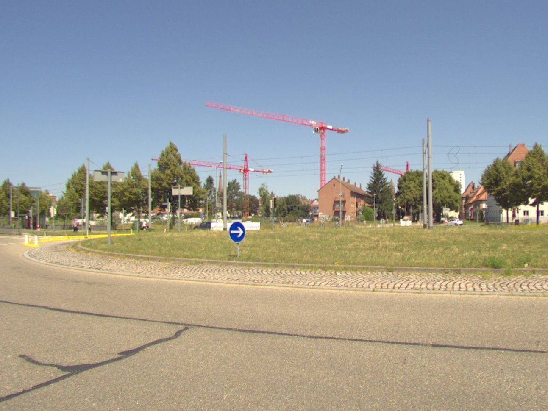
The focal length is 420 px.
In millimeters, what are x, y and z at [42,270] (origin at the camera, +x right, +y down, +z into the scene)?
(-6651, 1836, 12652)

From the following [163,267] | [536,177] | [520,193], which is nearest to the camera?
[163,267]

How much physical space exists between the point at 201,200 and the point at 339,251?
62.7 meters

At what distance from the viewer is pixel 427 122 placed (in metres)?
32.3

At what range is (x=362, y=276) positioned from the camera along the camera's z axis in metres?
9.14

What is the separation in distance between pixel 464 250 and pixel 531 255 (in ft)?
6.64

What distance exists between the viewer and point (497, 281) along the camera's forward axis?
8.01 meters

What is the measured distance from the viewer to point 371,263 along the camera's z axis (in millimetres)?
10028

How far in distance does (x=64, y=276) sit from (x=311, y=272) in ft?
21.1

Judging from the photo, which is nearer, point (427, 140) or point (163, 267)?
point (163, 267)

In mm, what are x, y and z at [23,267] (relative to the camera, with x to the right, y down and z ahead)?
(-7804, 1886, 13786)

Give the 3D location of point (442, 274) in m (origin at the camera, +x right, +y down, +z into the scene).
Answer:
(3.70, 1.47, 9.02)

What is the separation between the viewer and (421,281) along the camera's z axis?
8348mm

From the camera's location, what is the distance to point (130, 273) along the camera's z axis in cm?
1109

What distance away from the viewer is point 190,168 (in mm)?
75663

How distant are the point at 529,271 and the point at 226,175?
31.7 meters

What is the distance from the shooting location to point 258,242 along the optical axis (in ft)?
61.5

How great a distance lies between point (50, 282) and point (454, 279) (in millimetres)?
8980

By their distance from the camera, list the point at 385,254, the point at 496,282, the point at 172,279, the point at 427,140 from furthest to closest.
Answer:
the point at 427,140 → the point at 385,254 → the point at 172,279 → the point at 496,282

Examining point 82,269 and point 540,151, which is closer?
point 82,269

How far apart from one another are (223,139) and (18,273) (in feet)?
90.6

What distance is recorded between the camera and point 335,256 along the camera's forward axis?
12.0 metres

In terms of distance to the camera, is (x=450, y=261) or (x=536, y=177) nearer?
(x=450, y=261)
